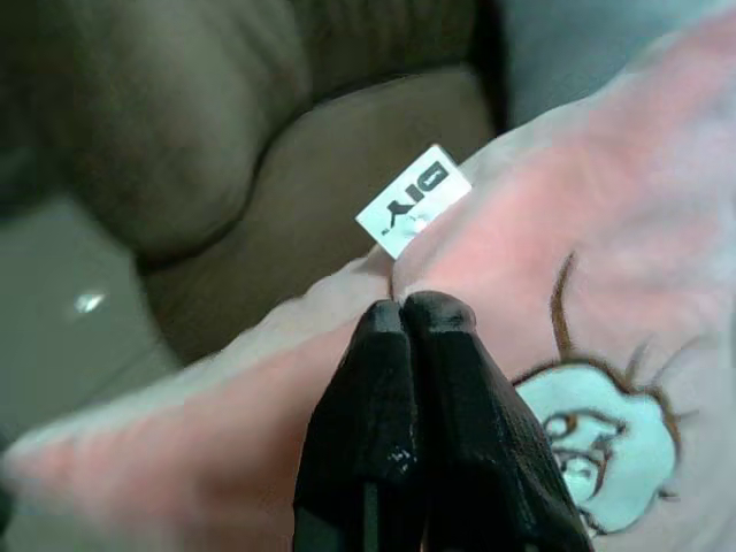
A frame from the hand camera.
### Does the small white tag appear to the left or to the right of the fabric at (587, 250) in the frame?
left

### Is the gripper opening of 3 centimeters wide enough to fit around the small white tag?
yes

